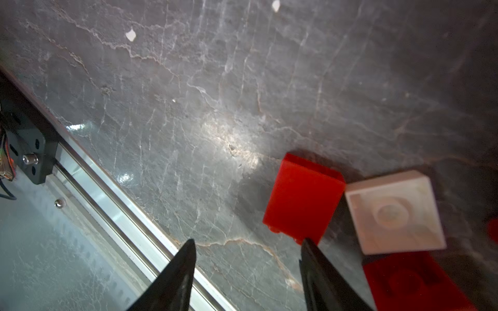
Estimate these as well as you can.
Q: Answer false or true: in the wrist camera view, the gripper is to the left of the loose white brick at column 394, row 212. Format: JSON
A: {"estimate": "true"}
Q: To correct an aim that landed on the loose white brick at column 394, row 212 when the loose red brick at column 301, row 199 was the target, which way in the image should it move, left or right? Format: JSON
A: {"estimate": "left"}
